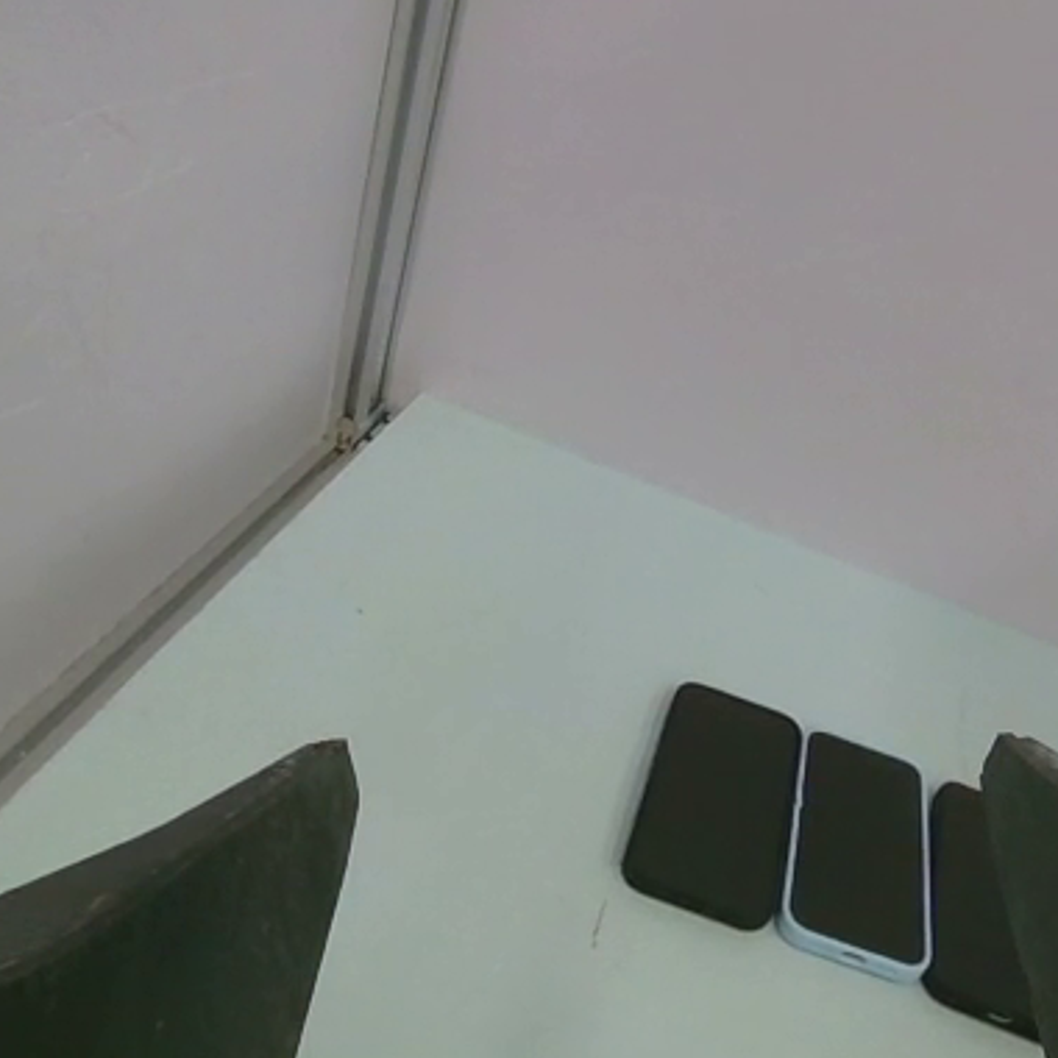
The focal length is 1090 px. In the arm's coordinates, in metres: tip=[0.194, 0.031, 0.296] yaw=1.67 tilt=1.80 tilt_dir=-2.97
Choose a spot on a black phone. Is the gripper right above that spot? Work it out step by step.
Black phone: pixel (978, 973)
Where the gripper would land: below the image
Offset right in the image ~ 0.245 m
Offset up in the image ~ 0.203 m
Image right, in the arm's axes = (cos(yaw), sin(yaw)) = (cos(1.67), sin(1.67)) = (-0.099, 0.995)
Image up, in the arm's axes = (-sin(yaw), cos(yaw)) = (-0.995, -0.099)
Move = offset right * image right + offset up * image up = 0.245 * (-0.099, 0.995) + 0.203 * (-0.995, -0.099) = (-0.226, 0.224) m
Target = tip + move = (0.194, 0.031) + (-0.226, 0.224) = (-0.032, 0.255) m
Length of the move = sqrt((-0.226)**2 + 0.224**2) = 0.318 m
Lined up (within 0.02 m)? 0.318 >= 0.02, so no
